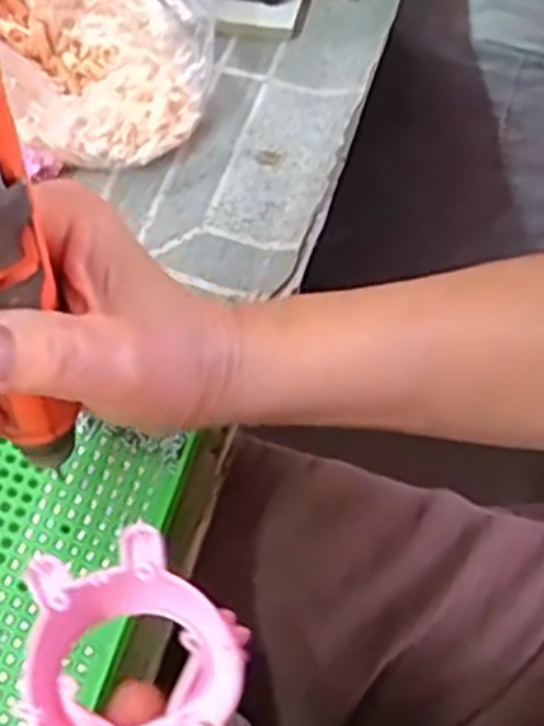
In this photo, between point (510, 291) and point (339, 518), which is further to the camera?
point (339, 518)

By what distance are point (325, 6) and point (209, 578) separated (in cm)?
33.0

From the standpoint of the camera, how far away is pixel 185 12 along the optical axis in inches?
18.32

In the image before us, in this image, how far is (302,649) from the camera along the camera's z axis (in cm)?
42.2

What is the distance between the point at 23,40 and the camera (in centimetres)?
46.3

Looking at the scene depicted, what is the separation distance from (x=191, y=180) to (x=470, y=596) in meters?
0.250

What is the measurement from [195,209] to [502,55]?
0.308 m

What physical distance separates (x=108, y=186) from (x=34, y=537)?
0.186m

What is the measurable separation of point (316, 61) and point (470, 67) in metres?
0.206

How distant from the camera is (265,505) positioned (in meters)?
0.423

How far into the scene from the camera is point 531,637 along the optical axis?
1.461ft

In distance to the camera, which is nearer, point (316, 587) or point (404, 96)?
point (316, 587)

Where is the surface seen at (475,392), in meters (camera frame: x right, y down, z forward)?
(0.071, 0.011, 0.331)

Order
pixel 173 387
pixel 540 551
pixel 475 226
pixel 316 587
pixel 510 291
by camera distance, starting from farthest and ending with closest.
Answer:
pixel 475 226 → pixel 540 551 → pixel 316 587 → pixel 510 291 → pixel 173 387

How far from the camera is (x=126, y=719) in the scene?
10.62 inches

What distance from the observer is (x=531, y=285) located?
332mm

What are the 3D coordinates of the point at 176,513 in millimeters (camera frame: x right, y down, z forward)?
(-43, 66, 379)

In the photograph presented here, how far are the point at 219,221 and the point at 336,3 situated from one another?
166mm

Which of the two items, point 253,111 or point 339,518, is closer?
point 339,518

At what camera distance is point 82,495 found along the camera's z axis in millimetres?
367

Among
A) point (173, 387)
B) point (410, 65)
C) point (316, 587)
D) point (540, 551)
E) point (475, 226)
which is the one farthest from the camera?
point (475, 226)

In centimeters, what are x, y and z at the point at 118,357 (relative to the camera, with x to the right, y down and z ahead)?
(-4.3, -0.1, 24.0)

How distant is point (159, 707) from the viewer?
0.274 m
